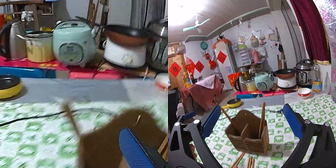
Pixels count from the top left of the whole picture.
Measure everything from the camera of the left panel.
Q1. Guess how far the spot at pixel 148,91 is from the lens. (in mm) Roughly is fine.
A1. 701

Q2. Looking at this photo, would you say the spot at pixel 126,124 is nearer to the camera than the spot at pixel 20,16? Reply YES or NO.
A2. YES.

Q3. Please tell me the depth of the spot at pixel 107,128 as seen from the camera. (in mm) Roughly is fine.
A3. 218

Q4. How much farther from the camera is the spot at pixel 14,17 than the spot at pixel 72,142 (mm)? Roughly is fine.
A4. 1459

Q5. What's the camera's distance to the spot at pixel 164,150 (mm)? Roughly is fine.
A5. 228

